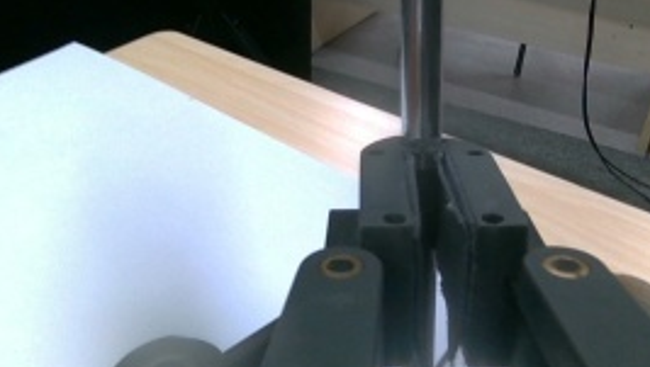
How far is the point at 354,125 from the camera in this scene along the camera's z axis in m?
0.439

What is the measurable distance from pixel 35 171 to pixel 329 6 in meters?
1.682

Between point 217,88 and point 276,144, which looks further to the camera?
point 217,88

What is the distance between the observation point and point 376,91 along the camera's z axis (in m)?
1.759

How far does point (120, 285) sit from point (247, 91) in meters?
0.242

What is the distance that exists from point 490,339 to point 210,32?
1.249 meters

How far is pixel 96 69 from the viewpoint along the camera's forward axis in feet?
1.652

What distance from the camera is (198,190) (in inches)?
14.13

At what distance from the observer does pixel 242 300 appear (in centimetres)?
28.9

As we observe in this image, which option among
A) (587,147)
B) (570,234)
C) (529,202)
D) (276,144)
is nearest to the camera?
(570,234)

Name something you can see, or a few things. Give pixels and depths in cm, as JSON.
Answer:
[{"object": "makeup brush", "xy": [419, 15], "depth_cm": 8.3}]

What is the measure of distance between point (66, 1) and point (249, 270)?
0.861 m

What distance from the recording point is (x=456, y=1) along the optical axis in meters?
1.418

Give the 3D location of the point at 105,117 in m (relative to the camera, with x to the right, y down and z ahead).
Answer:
(-0.174, -0.054, 0.438)

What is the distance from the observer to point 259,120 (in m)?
0.457

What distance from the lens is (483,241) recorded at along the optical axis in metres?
0.073

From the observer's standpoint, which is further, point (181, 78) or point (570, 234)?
point (181, 78)

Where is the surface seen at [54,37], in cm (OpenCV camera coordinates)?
(-47.8, -26.2, 97.1)
